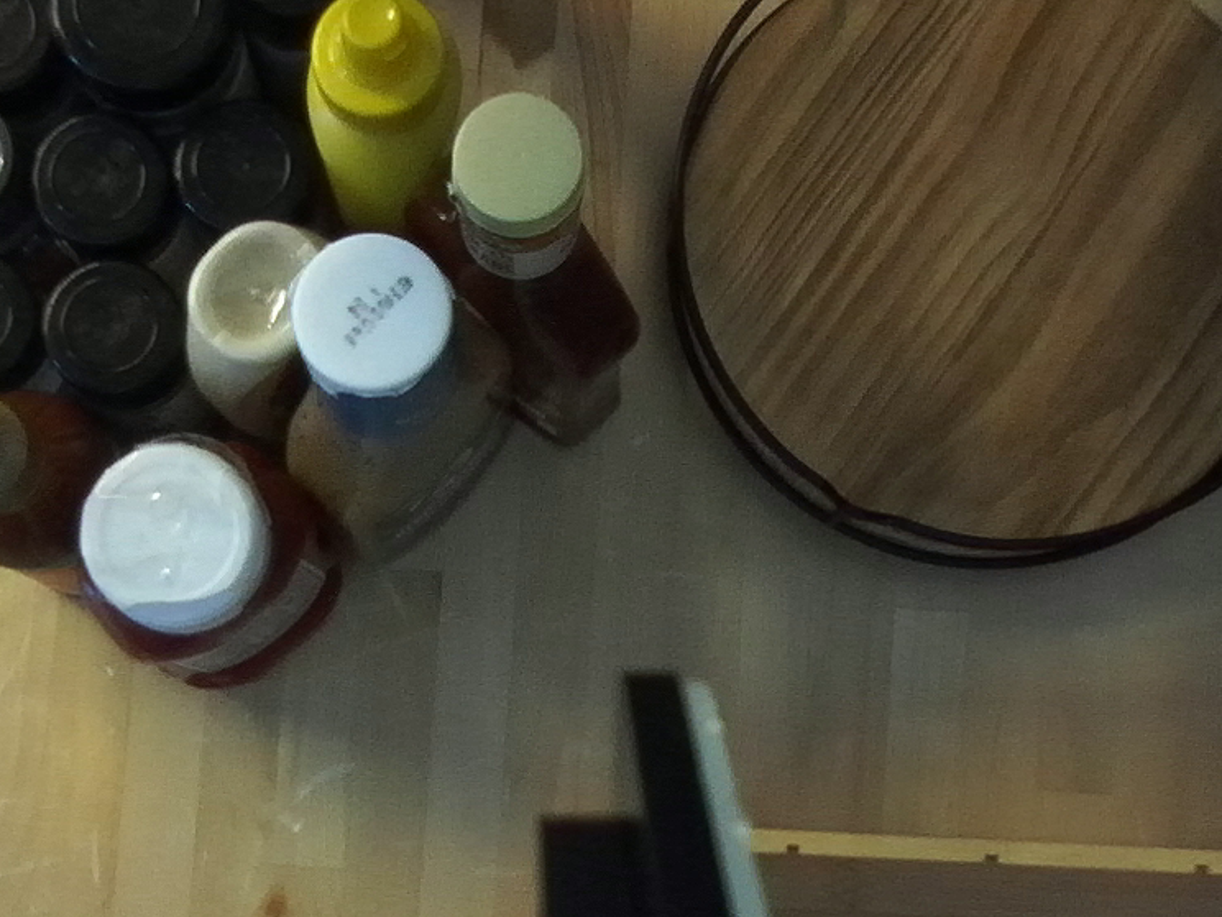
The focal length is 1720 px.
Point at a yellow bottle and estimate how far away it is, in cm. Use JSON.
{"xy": [380, 46], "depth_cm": 50.0}
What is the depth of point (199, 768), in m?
0.64
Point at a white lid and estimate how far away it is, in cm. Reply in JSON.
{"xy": [171, 526], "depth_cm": 49.4}
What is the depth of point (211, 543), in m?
0.49
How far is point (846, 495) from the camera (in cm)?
62.0
